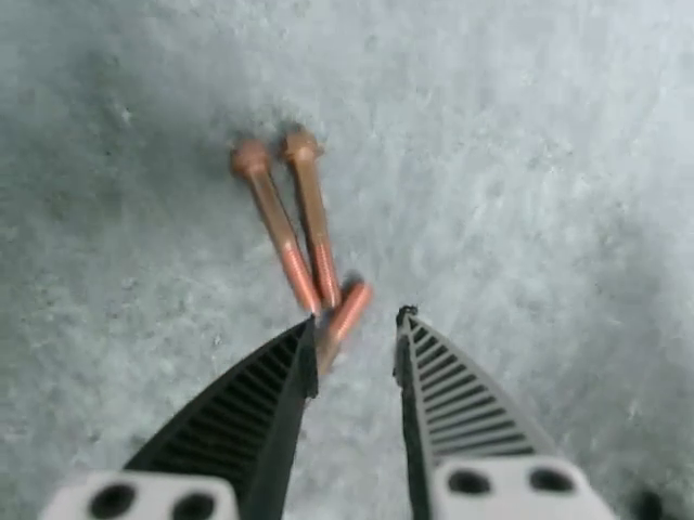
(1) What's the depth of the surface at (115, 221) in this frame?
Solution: Approximately 19.4 centimeters.
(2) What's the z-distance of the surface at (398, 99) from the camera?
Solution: Roughly 23.6 centimeters from the viewpoint.
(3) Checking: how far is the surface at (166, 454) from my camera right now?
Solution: The surface at (166, 454) sits about 8.6 centimeters away.
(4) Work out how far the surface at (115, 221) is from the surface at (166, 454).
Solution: About 13.4 centimeters apart.
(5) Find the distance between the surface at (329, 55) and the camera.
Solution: I'd say 23.0 centimeters.
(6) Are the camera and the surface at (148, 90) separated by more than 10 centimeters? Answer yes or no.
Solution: Yes.
